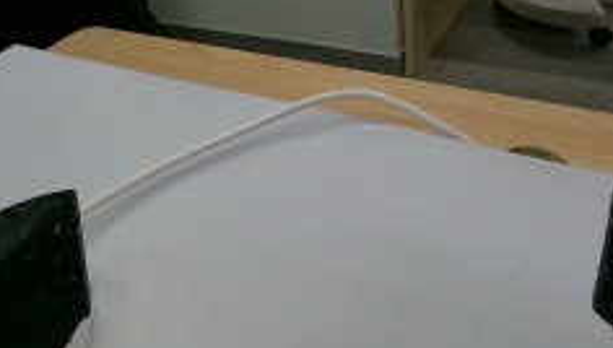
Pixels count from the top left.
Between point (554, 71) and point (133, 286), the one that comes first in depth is point (133, 286).
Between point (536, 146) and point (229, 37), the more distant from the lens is point (229, 37).
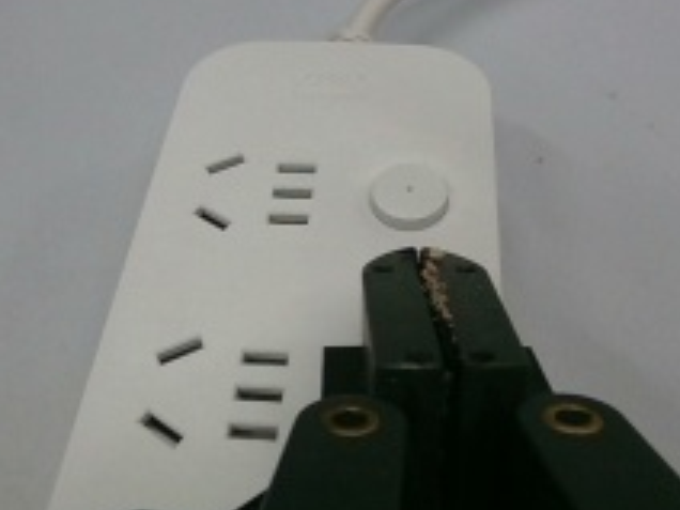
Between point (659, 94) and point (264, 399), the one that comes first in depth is point (264, 399).
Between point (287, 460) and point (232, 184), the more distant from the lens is point (232, 184).
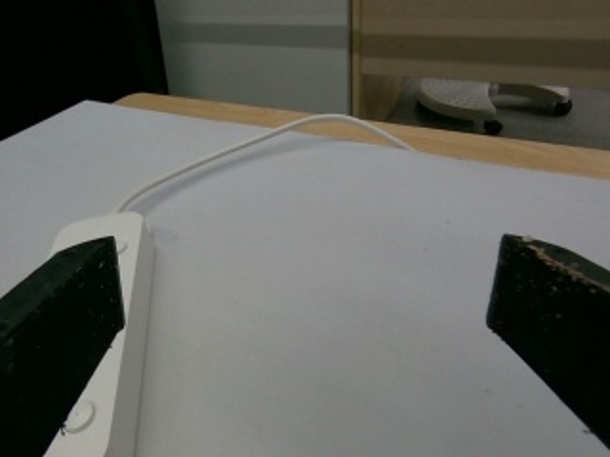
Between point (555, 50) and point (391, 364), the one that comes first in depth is point (391, 364).
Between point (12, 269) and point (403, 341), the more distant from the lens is point (12, 269).
